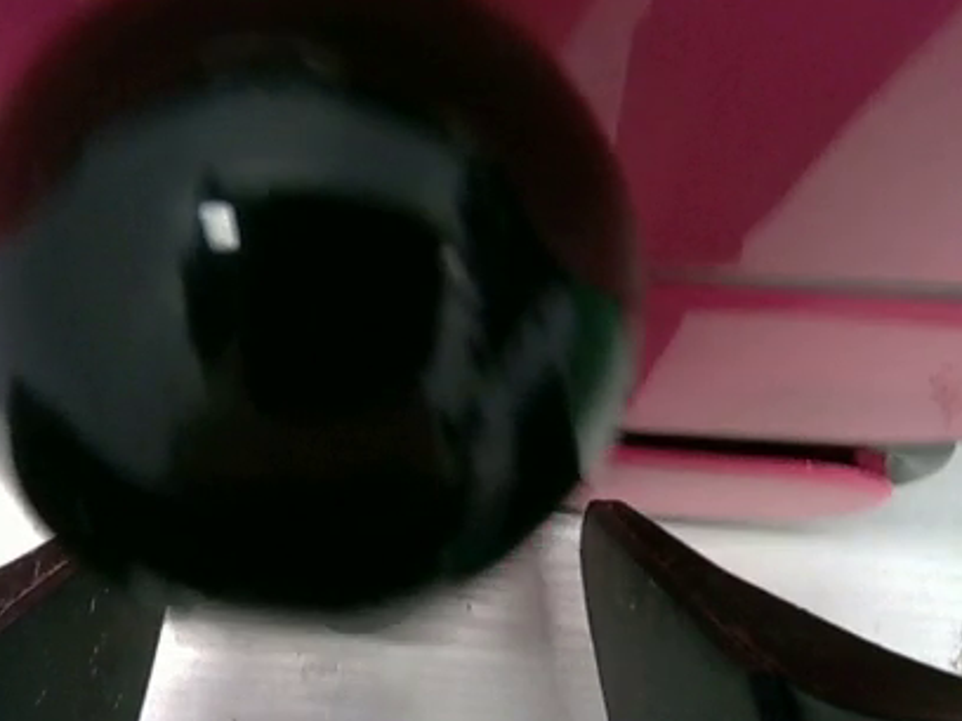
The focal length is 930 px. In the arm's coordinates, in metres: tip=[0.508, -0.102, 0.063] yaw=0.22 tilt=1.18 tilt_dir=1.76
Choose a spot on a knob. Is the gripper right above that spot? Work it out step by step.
Knob: at (291, 281)
Spot straight below the gripper: (377, 517)
Error right in the picture ≈ -0.009 m
Error up in the picture ≈ 0.004 m
Picture right, in the arm's axes = (cos(yaw), sin(yaw)) = (cos(0.22), sin(0.22)) = (0.976, 0.218)
Picture up, in the arm's axes = (-sin(yaw), cos(yaw)) = (-0.218, 0.976)
Move = error right * picture right + error up * picture up = -0.009 * (0.976, 0.218) + 0.004 * (-0.218, 0.976) = (-0.010, 0.002) m
Goal = tip + move = (0.508, -0.102) + (-0.010, 0.002) = (0.498, -0.100) m
Distance to move = sqrt((-0.010)^2 + 0.002^2) = 0.010 m
Lined up (within 0.02 m)? 0.010 < 0.02, so yes
